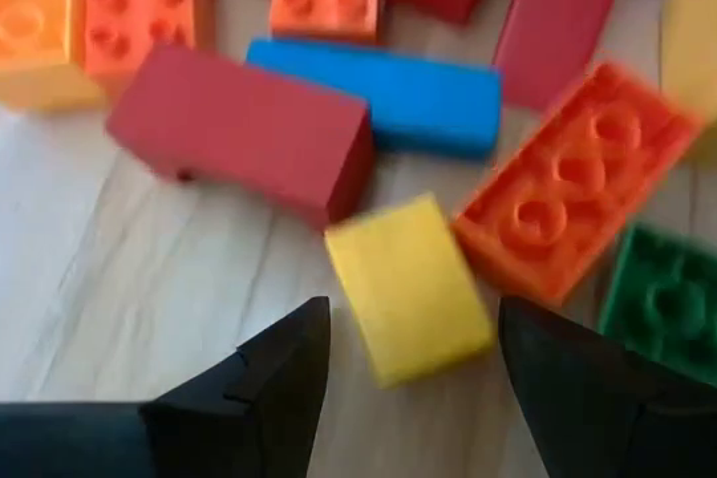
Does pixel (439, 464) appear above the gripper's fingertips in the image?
No.
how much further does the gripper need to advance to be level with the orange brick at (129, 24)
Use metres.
~0.040 m.
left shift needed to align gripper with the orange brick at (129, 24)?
Yes.
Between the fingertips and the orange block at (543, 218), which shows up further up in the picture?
The orange block at (543, 218).
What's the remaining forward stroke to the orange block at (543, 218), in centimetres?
~0.7 cm.
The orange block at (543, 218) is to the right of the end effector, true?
Yes.
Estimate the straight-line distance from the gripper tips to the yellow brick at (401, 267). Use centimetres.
~1.5 cm.
